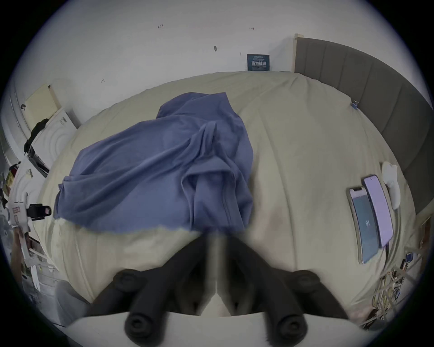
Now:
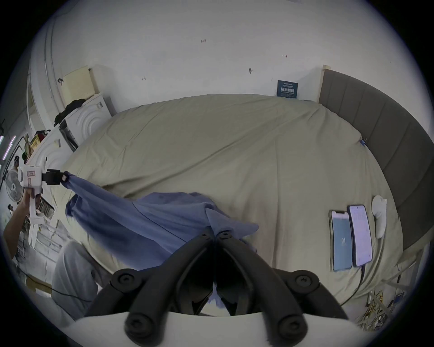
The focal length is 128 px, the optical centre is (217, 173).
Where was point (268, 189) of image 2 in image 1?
[267, 174]
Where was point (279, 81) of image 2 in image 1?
[248, 55]
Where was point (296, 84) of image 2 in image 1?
[268, 56]
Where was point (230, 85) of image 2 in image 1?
[195, 66]
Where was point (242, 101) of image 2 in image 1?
[210, 79]
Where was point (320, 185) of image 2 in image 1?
[328, 157]
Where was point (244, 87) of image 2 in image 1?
[210, 66]
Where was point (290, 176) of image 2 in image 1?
[290, 152]
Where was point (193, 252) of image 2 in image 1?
on the gripper
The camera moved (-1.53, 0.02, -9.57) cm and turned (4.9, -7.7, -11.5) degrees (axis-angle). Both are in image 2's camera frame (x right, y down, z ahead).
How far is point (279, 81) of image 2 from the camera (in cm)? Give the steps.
Match in image 1: (248, 55)
Lens distortion: too large to triangulate
Estimated depth ~ 77.3 cm
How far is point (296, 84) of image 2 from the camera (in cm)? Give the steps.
Match in image 1: (268, 56)
Lens distortion: too large to triangulate
Estimated depth ~ 74.1 cm
